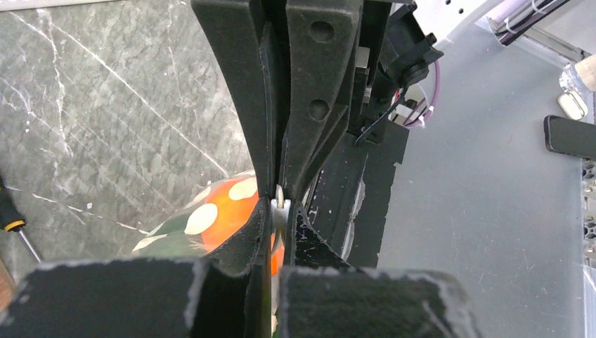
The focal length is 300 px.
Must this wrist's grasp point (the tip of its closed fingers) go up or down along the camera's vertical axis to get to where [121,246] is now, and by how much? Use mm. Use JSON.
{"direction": "down", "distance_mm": 73}

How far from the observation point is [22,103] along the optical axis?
0.375 meters

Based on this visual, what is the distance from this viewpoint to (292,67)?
110mm

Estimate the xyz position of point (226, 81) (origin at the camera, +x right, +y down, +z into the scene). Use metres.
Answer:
(-0.028, -0.036, 0.122)

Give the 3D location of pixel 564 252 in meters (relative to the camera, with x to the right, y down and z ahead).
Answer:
(0.466, 0.142, 0.524)

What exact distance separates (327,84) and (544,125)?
68.1 centimetres

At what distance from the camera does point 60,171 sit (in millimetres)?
366

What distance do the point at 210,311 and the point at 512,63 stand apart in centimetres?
77.9

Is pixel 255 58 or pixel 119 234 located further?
pixel 119 234

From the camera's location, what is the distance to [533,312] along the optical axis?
1.563ft

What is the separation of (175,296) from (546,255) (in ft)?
2.182

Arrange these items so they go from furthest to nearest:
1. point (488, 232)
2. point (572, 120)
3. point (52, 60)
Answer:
1. point (572, 120)
2. point (488, 232)
3. point (52, 60)

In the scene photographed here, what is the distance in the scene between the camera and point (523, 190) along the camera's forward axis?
538 millimetres

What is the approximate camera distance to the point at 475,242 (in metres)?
0.483

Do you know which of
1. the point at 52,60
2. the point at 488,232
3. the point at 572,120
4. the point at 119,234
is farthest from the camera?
the point at 572,120

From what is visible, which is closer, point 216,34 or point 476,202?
point 216,34

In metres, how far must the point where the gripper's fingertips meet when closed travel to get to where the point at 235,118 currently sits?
0.316

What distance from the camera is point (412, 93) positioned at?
528 mm

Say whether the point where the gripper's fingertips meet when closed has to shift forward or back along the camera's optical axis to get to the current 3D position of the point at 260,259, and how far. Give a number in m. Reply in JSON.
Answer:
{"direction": "back", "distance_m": 0.072}

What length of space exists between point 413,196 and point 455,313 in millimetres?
475

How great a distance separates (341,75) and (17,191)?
42.2 cm

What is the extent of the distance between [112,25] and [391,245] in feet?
1.682

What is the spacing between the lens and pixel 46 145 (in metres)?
0.369

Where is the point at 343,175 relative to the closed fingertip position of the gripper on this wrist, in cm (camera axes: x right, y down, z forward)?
(7.5, -1.0, 30.6)

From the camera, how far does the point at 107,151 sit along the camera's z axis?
0.385 metres

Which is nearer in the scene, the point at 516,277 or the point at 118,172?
the point at 118,172

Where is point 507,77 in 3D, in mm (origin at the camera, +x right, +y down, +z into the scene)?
(426, -188, 607)
